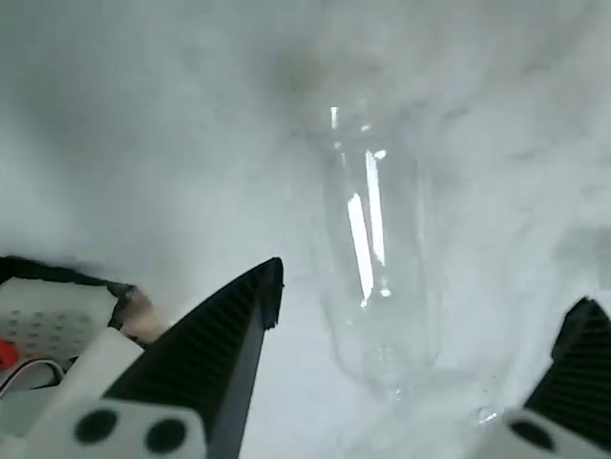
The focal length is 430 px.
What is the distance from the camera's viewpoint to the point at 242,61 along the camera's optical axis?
0.452 ft

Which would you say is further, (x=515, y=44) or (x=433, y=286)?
(x=433, y=286)

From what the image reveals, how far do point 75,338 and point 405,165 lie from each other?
6.11 inches

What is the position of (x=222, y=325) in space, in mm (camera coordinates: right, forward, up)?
(-22, 104, -23)

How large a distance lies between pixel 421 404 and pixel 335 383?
0.041 m

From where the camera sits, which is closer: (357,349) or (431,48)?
(431,48)

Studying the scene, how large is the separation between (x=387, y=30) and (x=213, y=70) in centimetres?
5.6

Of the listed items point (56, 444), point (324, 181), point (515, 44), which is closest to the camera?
point (56, 444)

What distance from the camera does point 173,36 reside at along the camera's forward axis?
137mm

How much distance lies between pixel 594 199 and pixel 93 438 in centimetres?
15.1

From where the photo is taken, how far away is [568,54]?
0.400ft

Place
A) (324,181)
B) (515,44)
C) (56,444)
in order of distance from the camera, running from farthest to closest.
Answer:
(324,181)
(515,44)
(56,444)

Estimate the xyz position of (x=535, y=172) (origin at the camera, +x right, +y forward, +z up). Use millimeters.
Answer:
(71, 139, 18)

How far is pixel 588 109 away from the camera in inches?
5.00

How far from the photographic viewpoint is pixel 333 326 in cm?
18.8

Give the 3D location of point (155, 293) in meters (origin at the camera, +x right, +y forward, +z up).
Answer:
(-0.073, 0.198, -0.029)

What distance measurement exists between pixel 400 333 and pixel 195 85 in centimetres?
12.6

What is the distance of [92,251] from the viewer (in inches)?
7.49

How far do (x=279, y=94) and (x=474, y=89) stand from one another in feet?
0.203

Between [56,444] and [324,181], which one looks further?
[324,181]

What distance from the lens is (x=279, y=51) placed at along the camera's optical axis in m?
0.134

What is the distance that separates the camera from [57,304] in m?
0.182

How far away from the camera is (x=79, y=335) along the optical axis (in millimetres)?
185
